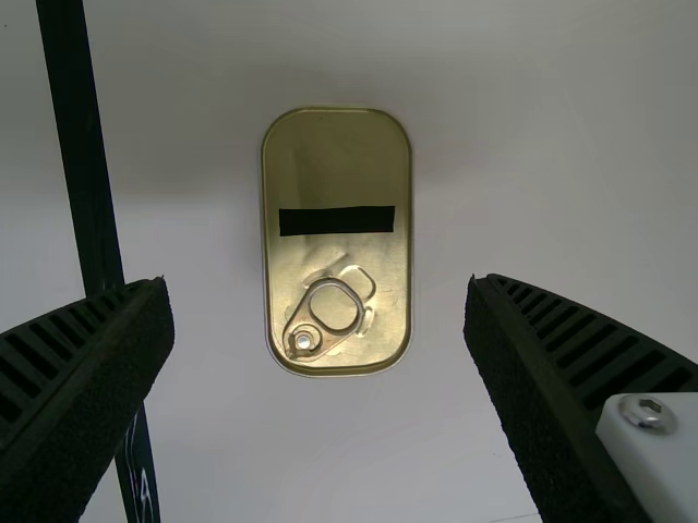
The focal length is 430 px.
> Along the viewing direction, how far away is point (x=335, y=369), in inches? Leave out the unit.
6.6
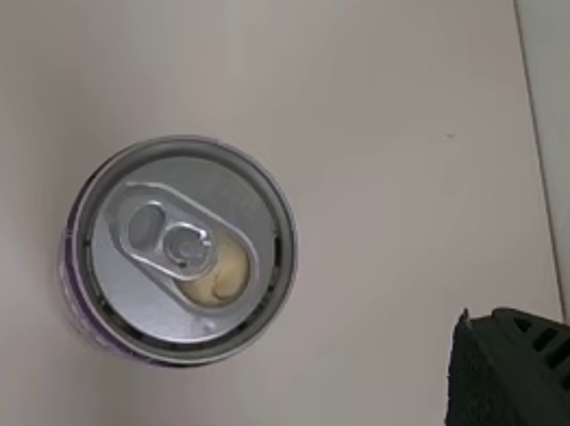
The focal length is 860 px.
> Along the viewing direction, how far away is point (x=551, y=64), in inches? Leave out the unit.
15.8
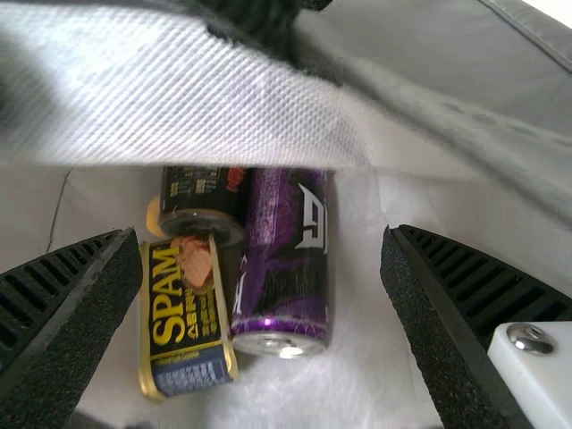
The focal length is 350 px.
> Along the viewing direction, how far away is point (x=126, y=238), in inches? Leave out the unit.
4.2
